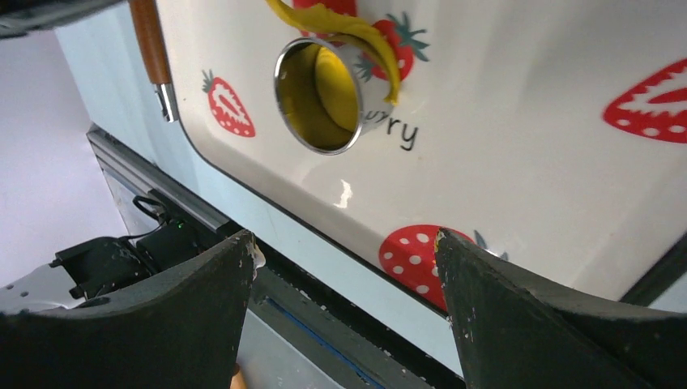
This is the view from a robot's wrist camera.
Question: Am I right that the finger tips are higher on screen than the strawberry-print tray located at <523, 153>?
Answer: no

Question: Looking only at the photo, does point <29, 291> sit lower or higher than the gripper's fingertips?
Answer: lower

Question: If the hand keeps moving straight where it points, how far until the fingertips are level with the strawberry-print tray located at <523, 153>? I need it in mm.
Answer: around 36 mm

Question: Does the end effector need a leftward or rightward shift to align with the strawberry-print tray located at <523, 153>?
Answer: right

